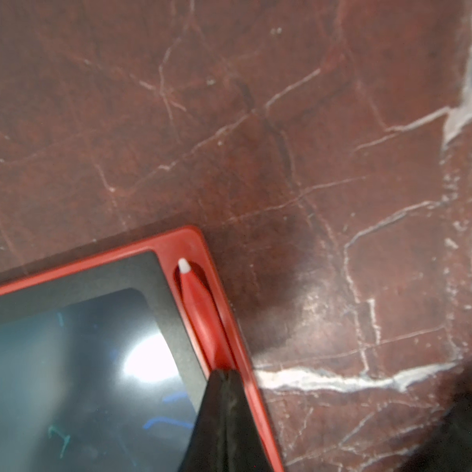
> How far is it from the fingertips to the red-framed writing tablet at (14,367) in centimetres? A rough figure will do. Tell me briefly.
Looks like 8 cm.
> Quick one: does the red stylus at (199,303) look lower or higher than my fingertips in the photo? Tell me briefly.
In the photo, the red stylus at (199,303) appears higher than the fingertips.
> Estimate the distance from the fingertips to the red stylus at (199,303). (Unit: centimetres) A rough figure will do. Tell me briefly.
I estimate 3 cm.
